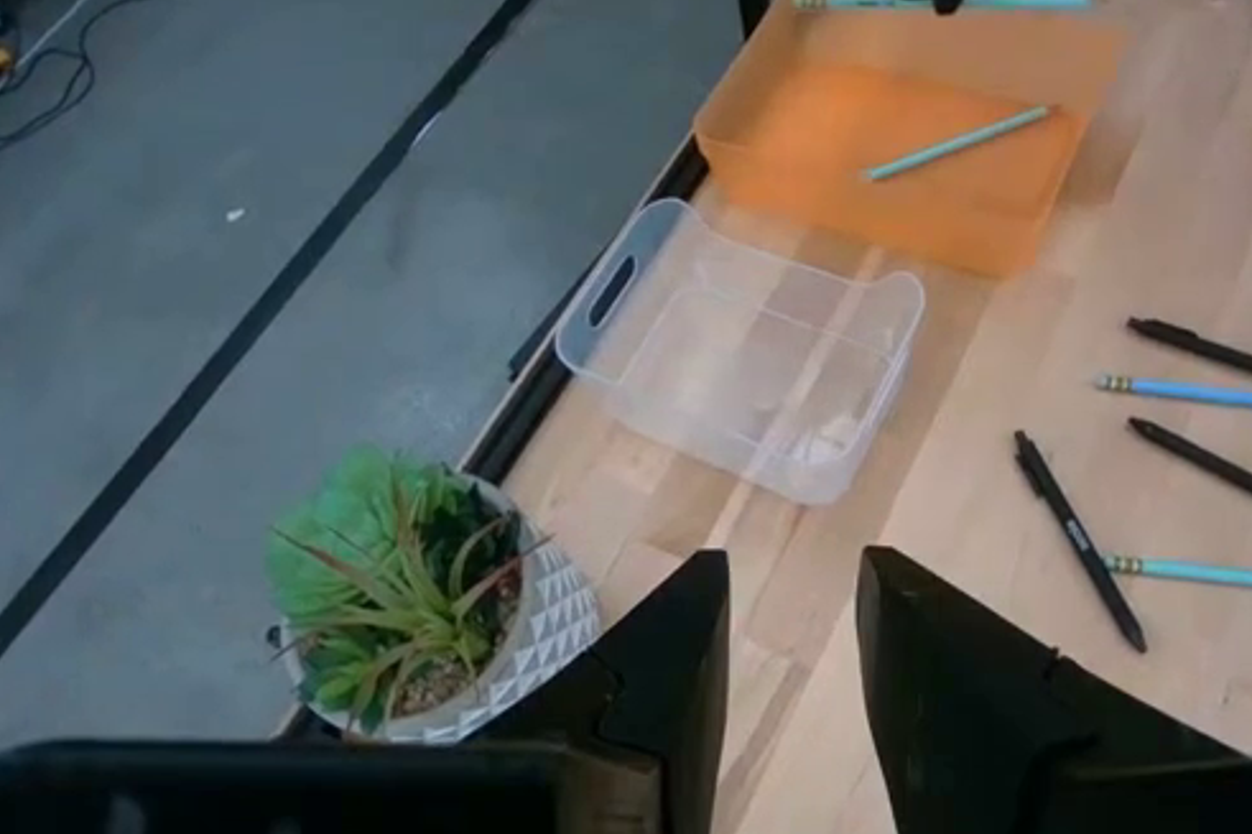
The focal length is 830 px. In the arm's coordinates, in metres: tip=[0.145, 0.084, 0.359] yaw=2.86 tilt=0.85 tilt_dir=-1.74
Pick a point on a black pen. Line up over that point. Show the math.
Black pen: pixel (1028, 460)
Going straight down, the gripper lands at: (836, 816)
Gap right in the picture ≈ 0.131 m
Gap up in the picture ≈ 0.196 m
Picture right, in the arm's axes = (cos(yaw), sin(yaw)) = (cos(2.86), sin(2.86)) = (-0.961, 0.278)
Picture up, in the arm's axes = (-sin(yaw), cos(yaw)) = (-0.278, -0.961)
Move = gap right · picture right + gap up · picture up = 0.131 · (-0.961, 0.278) + 0.196 · (-0.278, -0.961) = (-0.180, -0.152) m
Target = tip + move = (0.145, 0.084) + (-0.180, -0.152) = (-0.035, -0.068) m
Length of the move = √((-0.180)² + (-0.152)²) = 0.236 m
Already lined up (within 0.02 m)? 0.236 ≥ 0.02, so no
